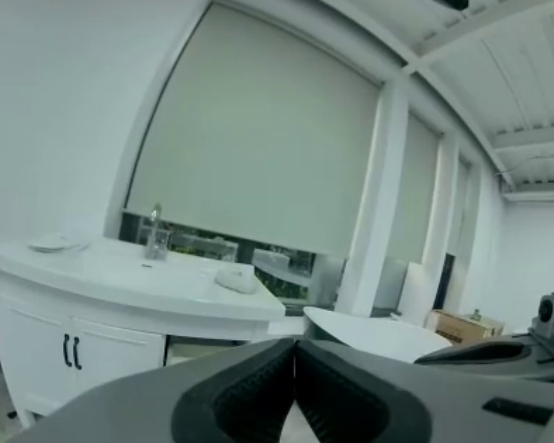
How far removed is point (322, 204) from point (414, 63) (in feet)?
5.010

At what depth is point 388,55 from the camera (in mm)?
1463

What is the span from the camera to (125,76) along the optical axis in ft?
2.822

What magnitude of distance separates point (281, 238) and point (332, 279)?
84.7cm

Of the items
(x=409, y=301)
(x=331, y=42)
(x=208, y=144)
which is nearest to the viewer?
(x=208, y=144)

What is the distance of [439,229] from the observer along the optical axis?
74.00 inches

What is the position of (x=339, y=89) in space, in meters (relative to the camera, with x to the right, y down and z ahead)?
(0.474, -1.046, 1.491)

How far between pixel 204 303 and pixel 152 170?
2.889 feet

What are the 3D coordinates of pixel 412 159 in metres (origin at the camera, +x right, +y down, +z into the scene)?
(1.326, -0.633, 1.835)

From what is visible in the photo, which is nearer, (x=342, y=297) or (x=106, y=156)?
(x=106, y=156)

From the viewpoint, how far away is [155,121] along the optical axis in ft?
3.546

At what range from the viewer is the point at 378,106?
5.376 feet

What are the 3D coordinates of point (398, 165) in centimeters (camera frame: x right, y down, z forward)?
(97.6, -47.1, 154.7)

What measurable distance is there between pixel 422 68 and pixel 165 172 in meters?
2.189

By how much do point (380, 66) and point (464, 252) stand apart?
2472 millimetres

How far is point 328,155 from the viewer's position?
1474mm

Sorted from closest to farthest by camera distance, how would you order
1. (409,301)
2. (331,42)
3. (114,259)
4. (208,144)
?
1. (114,259)
2. (208,144)
3. (331,42)
4. (409,301)

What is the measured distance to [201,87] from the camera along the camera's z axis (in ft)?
3.789

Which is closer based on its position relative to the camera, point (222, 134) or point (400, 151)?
point (222, 134)

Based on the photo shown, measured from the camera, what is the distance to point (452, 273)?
228.2cm

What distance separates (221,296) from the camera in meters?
0.730

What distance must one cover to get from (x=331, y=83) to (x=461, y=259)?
2.675 metres

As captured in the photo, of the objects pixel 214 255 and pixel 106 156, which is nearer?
pixel 106 156
